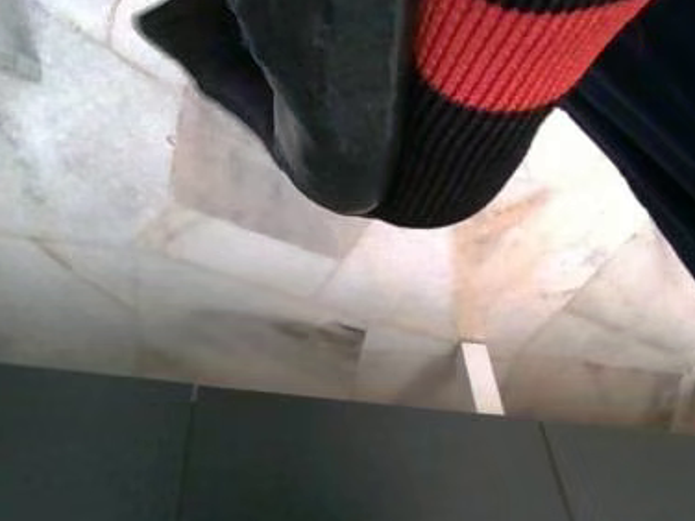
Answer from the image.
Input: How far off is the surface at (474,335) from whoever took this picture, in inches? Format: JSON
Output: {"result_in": 41.8}
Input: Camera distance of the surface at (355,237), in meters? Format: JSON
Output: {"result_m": 0.945}
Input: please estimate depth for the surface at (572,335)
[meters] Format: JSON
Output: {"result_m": 1.071}
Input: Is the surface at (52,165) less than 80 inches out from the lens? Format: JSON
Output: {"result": true}
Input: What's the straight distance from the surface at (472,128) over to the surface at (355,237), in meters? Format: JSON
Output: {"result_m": 0.878}
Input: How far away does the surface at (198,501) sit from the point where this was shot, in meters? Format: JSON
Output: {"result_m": 0.656}
